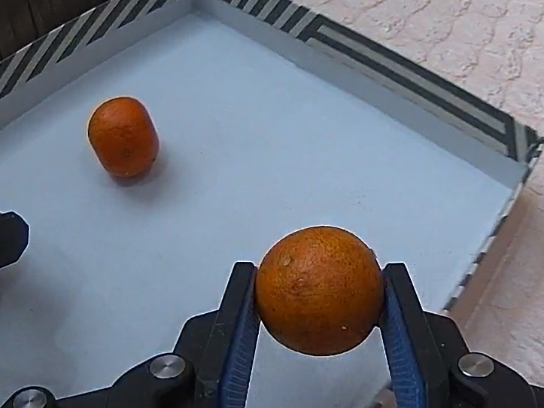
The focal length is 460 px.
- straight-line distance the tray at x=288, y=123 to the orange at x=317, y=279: 5 in
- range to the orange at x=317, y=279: 4 in
